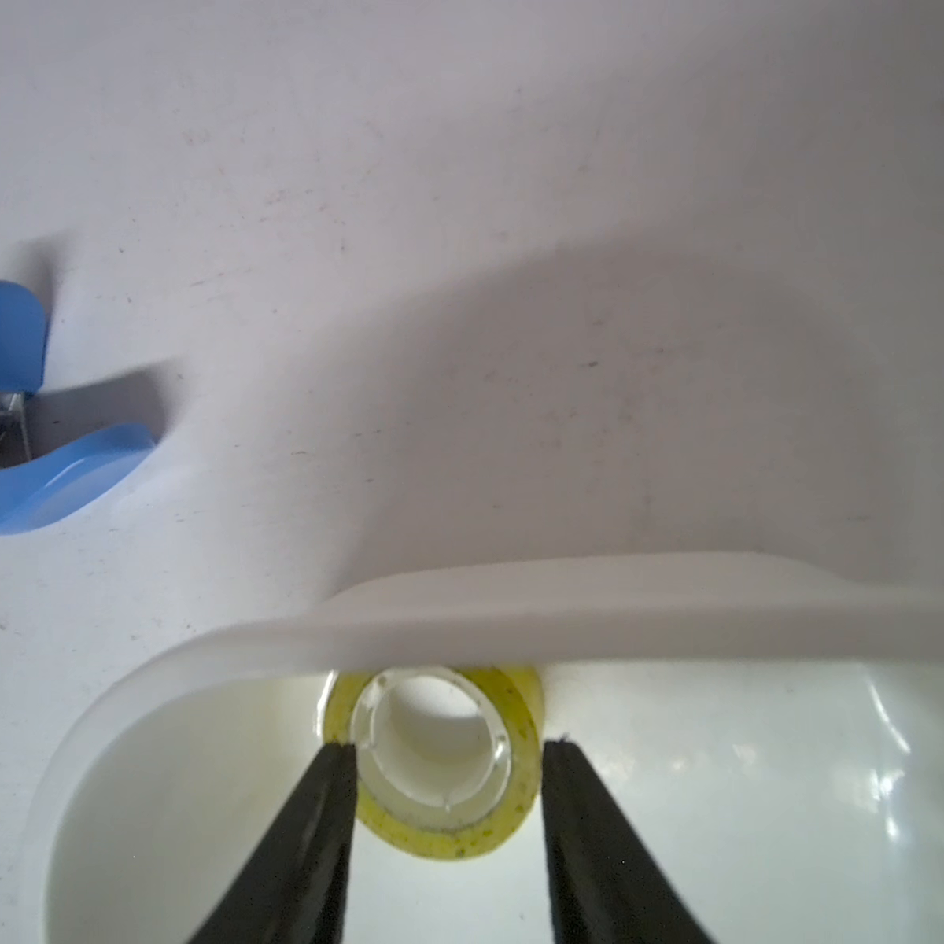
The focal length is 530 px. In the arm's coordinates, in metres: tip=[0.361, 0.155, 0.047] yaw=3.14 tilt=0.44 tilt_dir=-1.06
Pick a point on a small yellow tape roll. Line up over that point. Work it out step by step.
Small yellow tape roll: at (512, 683)
Going straight down, the gripper lands at: (468, 697)
Gap right in the image ≈ 0.011 m
Gap up in the image ≈ 0.009 m
Image right, in the arm's axes = (cos(yaw), sin(yaw)) = (cos(3.14), sin(3.14)) = (-1.000, 0.002)
Image up, in the arm's axes = (-sin(yaw), cos(yaw)) = (-0.002, -1.000)
Move = gap right * image right + gap up * image up = 0.011 * (-1.000, 0.002) + 0.009 * (-0.002, -1.000) = (-0.011, -0.009) m
New position = tip + move = (0.361, 0.155) + (-0.011, -0.009) = (0.350, 0.146) m
Length of the move = sqrt((-0.011)^2 + (-0.009)^2) = 0.014 m
Already lined up (within 0.02 m)? 0.014 < 0.02, so yes
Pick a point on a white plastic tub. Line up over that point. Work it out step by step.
White plastic tub: at (858, 755)
Going straight down, the gripper lands at: (468, 697)
Gap right in the image ≈ 0.081 m
Gap up in the image ≈ -0.007 m
Image right, in the arm's axes = (cos(yaw), sin(yaw)) = (cos(3.14), sin(3.14)) = (-1.000, 0.002)
Image up, in the arm's axes = (-sin(yaw), cos(yaw)) = (-0.002, -1.000)
Move = gap right * image right + gap up * image up = 0.081 * (-1.000, 0.002) + (-0.007) * (-0.002, -1.000) = (-0.081, 0.007) m
New position = tip + move = (0.361, 0.155) + (-0.081, 0.007) = (0.280, 0.162) m
Length of the move = sqrt((-0.081)^2 + 0.007^2) = 0.081 m
Already lined up (within 0.02 m)? 0.081 >= 0.02, so no
